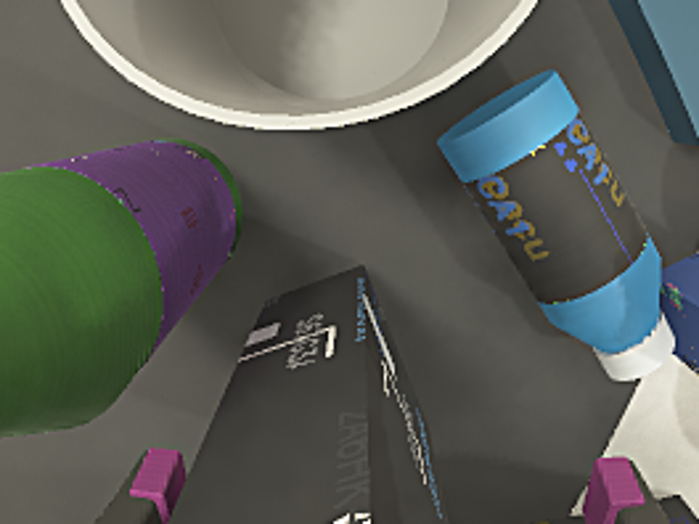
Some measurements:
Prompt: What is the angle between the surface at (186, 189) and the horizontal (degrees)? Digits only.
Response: 90

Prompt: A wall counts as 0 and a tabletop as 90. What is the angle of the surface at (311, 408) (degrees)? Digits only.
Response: 0

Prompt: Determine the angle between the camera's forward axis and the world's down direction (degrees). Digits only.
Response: 14

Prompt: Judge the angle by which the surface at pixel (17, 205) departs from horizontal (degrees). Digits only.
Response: 66

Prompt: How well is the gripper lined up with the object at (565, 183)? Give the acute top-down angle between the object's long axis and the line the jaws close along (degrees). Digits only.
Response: 56

